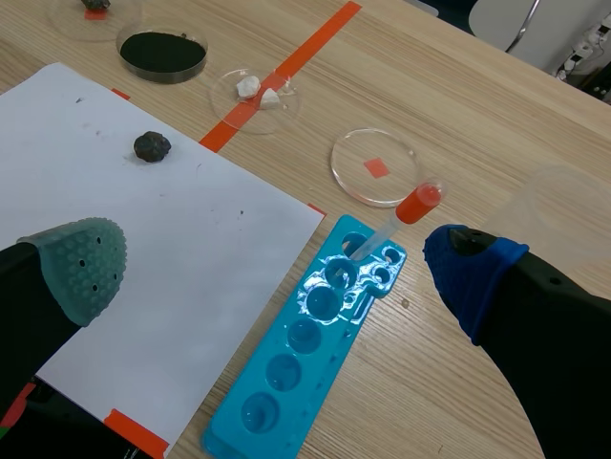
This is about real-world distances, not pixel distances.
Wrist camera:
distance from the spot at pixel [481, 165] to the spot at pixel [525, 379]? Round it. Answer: Approximately 37 cm.
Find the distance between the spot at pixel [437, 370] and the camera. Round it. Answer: Depth: 29 cm.
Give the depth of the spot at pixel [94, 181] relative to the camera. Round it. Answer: Around 31 cm.
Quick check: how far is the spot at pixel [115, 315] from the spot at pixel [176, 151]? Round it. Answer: Roughly 15 cm in a straight line.
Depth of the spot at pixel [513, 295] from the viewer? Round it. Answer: It's about 8 cm away.
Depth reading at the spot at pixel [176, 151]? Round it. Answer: The depth is 34 cm.
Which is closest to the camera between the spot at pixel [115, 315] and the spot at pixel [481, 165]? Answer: The spot at pixel [115, 315] is nearer the lens.
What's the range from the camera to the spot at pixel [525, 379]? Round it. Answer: 8 cm from the camera.
